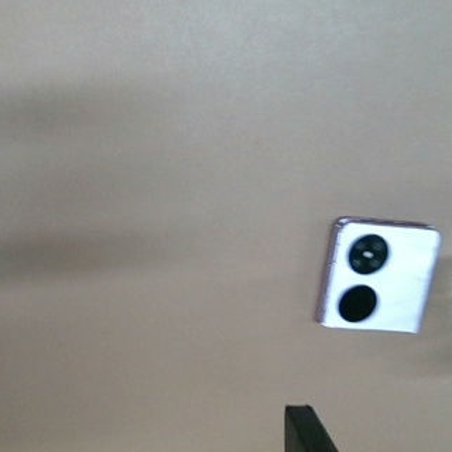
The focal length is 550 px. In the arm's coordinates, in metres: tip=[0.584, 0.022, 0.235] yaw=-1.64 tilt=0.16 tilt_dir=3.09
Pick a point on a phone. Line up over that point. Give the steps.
Phone: pixel (379, 277)
Spot straight below the gripper: (140, 207)
Error right in the image ≈ 0.176 m
Error up in the image ≈ -0.054 m
Image right, in the arm's axes = (cos(yaw), sin(yaw)) = (cos(-1.64), sin(-1.64)) = (-0.069, -0.998)
Image up, in the arm's axes = (-sin(yaw), cos(yaw)) = (0.998, -0.069)
Move = error right · image right + error up · image up = 0.176 · (-0.069, -0.998) + (-0.054) · (0.998, -0.069) = (-0.066, -0.172) m
Goal = tip + move = (0.584, 0.022) + (-0.066, -0.172) = (0.518, -0.150) m
Length of the move = √((-0.066)² + (-0.172)²) = 0.184 m
Lined up before moving (within 0.02 m)? 0.184 ≥ 0.02, so no
